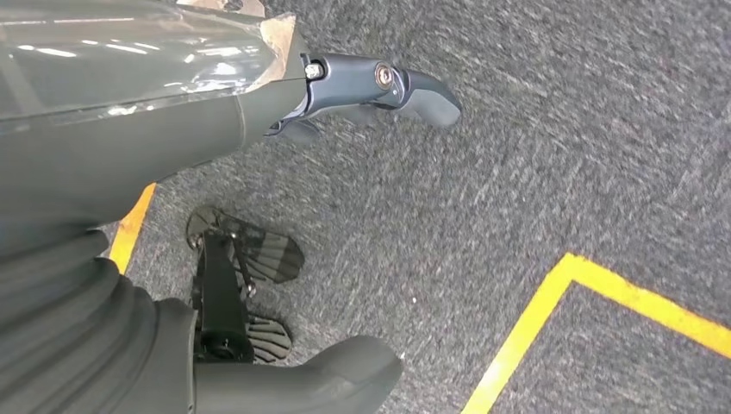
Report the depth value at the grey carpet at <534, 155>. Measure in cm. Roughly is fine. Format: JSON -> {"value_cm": 38}
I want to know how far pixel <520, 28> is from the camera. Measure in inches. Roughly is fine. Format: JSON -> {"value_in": 14}
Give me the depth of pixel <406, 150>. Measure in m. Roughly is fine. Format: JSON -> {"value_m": 0.40}
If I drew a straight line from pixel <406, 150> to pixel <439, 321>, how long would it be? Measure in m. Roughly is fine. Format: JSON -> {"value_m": 0.20}
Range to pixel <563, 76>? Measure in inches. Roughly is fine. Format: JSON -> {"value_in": 14}
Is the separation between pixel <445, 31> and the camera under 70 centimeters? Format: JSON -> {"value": true}
